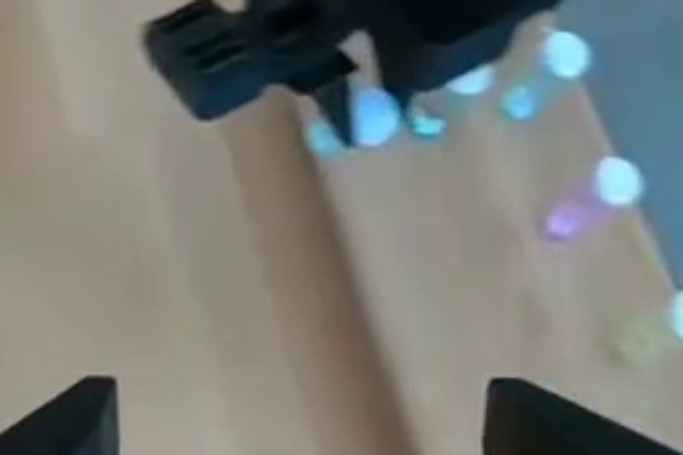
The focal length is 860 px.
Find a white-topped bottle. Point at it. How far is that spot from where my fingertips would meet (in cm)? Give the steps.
Where the fingertips would meet: pixel (298, 412), depth ≈ 10.9 cm
White-topped bottle: pixel (564, 54), depth ≈ 48.8 cm
Ahead = object depth - fingertip depth = 48.8 - 10.9 = 37.9 cm
Right of the fingertips ≈ 18.9 cm
Down from the fingertips ≈ -13.9 cm
Distance = √(ahead² + right² + down²) = √(37.9² + 18.9² + (-13.9)²) = 44.6 cm
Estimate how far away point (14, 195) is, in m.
0.504
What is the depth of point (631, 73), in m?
1.788
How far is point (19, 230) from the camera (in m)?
0.497
